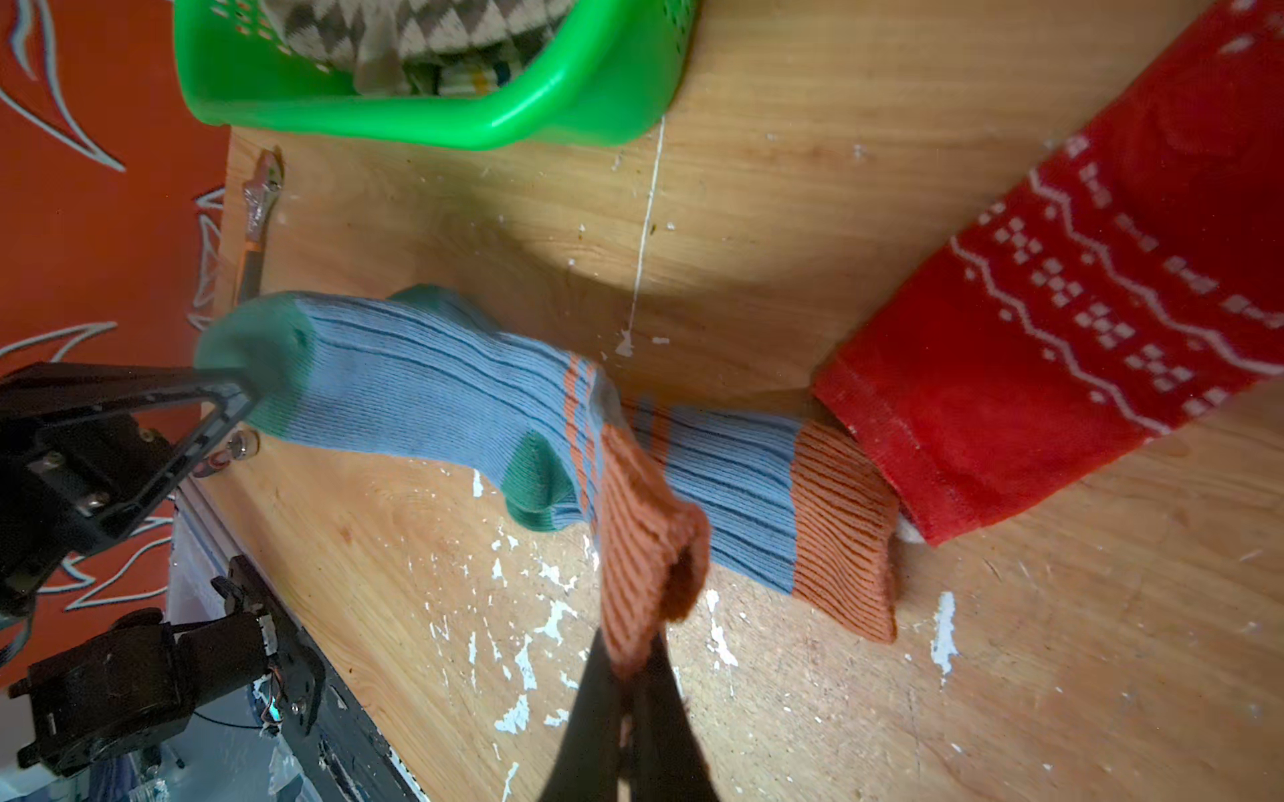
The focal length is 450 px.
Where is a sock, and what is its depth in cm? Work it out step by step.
Pixel: (791, 491)
Opposite edges: (735, 570), (809, 422)
Size in the image = √((809 - 735)² + (570 - 422)²) = 165 px
Physical size ≈ 6.3 cm
Depth = focal length × physical size / size in the image = 450 × 6.3 / 165 = 17.2 cm
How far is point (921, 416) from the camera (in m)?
0.161
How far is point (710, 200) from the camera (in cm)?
21.5
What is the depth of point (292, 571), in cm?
43.8
